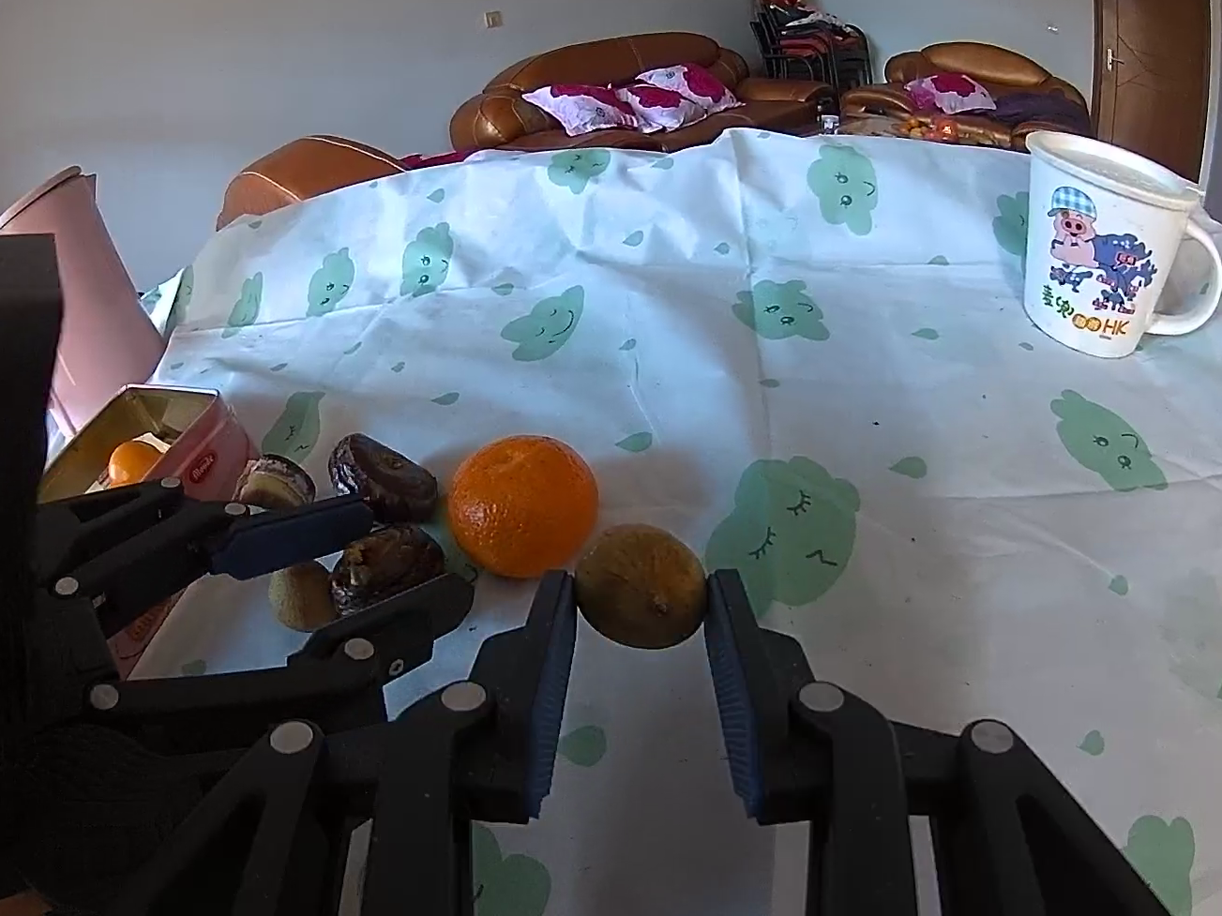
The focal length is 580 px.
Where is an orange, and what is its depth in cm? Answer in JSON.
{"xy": [521, 502], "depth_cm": 16.3}
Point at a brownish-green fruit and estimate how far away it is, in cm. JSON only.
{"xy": [641, 586], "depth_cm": 11.0}
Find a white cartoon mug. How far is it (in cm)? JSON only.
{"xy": [1094, 268], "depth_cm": 19.6}
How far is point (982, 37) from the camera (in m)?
2.608
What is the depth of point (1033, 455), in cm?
18.2
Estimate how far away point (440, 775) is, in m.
0.063
